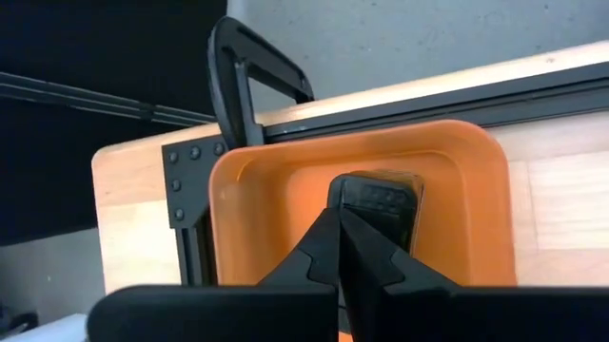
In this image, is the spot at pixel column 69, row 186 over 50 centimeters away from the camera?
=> yes
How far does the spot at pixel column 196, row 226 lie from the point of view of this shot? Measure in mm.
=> about 208 millimeters
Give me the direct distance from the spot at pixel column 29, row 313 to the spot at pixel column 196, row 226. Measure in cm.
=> about 211.6 centimeters
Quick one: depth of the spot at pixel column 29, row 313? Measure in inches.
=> about 64.0 inches
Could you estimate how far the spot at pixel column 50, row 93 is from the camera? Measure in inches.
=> about 25.4 inches
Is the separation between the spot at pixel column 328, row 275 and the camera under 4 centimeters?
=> no
